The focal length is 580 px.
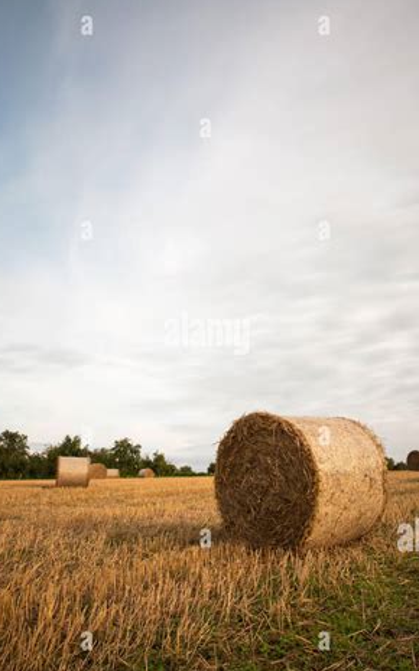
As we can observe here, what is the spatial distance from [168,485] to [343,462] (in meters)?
22.2

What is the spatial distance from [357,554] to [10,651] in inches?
197

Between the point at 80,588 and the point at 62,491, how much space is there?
18.5 meters

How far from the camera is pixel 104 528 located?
9789mm

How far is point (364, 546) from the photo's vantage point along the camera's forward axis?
851 cm

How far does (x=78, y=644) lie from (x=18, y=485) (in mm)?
28577

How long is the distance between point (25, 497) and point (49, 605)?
1498 cm

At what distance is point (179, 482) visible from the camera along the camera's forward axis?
112ft

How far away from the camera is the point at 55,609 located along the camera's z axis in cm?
497

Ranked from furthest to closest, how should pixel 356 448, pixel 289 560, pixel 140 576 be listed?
1. pixel 356 448
2. pixel 289 560
3. pixel 140 576

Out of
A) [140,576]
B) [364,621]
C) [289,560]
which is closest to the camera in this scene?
[364,621]

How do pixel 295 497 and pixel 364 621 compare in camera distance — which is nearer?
pixel 364 621

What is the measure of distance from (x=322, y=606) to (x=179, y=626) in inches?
62.6

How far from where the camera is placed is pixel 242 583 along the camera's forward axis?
5968 mm

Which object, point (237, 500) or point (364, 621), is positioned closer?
point (364, 621)

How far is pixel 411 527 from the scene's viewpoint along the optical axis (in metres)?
9.49

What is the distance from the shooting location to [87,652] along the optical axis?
419 centimetres

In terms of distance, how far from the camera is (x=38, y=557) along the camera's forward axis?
7.09m

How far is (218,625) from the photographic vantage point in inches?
187

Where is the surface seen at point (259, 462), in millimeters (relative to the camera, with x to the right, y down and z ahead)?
(754, 1970, 8705)

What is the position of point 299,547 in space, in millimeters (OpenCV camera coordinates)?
(1231, 2935, 7770)

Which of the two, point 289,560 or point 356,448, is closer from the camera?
point 289,560

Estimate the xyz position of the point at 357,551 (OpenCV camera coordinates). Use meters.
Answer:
(2.06, 3.06, 7.93)
